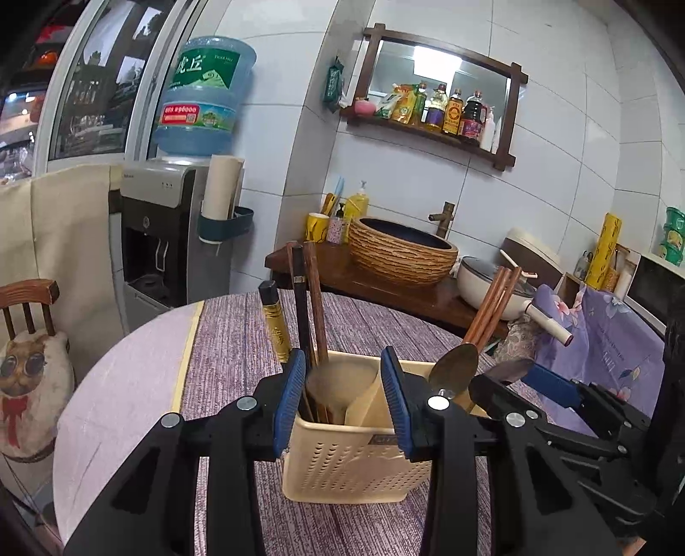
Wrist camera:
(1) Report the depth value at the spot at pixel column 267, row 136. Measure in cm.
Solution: 70.0
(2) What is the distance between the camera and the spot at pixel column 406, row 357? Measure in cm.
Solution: 45.9
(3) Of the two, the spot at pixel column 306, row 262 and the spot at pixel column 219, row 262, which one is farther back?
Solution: spot at pixel column 219, row 262
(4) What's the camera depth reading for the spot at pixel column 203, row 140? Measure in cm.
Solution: 57.2
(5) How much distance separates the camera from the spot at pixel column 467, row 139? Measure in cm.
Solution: 80.7
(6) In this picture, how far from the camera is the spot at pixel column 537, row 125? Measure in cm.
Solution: 77.2
